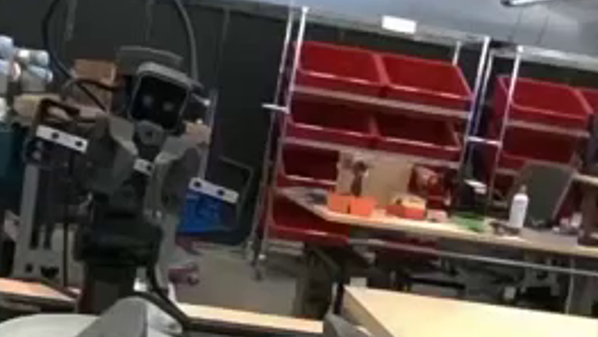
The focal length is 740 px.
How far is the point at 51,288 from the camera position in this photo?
0.795 m

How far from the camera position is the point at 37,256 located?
101.85 inches

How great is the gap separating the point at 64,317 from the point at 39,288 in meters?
0.131

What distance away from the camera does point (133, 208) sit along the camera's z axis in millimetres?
707

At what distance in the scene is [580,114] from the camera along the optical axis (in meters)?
4.202

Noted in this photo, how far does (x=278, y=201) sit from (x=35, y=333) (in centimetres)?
318.6

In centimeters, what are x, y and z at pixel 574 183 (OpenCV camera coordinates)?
(133.9, 8.1, 402.7)

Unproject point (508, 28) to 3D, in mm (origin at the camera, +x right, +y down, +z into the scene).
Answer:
(1337, -918, 5281)

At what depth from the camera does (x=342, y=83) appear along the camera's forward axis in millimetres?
3886

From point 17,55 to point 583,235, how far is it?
2.470m

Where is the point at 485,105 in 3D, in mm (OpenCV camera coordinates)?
(954, -326, 4201)

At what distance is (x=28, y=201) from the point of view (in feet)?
8.159

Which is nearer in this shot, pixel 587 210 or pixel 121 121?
pixel 121 121

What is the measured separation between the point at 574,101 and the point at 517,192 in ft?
2.863

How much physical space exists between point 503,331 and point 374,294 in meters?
0.084

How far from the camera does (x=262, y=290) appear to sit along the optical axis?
142.07 inches

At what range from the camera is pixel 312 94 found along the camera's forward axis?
3.854 m

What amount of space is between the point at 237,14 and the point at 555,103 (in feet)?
5.694

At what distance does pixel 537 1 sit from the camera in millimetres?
5254
